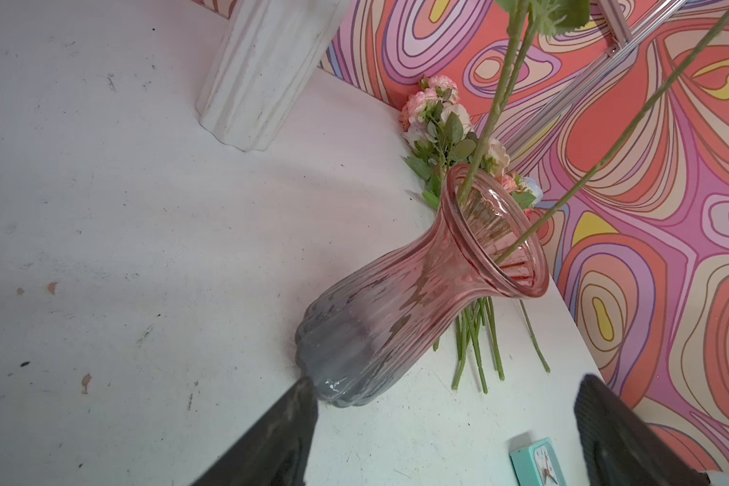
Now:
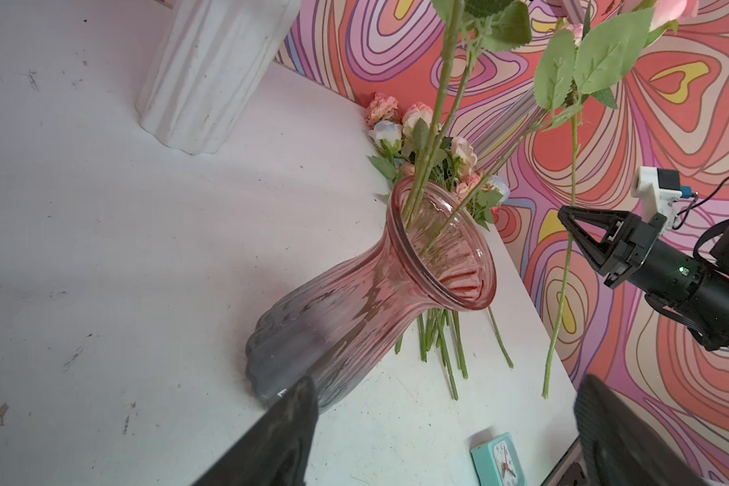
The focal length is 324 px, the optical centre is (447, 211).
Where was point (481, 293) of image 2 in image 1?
[534, 282]
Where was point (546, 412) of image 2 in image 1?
hidden
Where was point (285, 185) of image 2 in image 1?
[327, 183]
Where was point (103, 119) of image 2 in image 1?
[169, 118]
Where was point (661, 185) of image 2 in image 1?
moved
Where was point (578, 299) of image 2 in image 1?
[615, 304]
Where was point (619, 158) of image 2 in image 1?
[660, 158]
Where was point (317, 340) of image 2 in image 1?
[362, 331]
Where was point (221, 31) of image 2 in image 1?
[277, 30]
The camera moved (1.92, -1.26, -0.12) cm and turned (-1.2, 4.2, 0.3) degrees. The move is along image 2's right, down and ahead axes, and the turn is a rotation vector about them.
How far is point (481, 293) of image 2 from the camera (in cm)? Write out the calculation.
In image 1: (534, 282)
Lens distortion: small
Corrected for the turn = (534, 282) rotated by (1.2, -4.2, -0.3) degrees = (509, 273)
Parallax in x = 509 − 481 = 28 px
Pixels from centre = 509 − 447 = 62 px
Depth = (focal length × move right − pixels from centre × move ahead) / parallax = (324 × 1.92 − 62 × (-0.12)) / 28 = (622.08 − (-7.44)) / 28 = 629.52 / 28 = 22.5 cm
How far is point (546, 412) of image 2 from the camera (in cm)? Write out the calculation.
In image 1: hidden, so can't triangulate
Depth by eye ≈ 58.3 cm
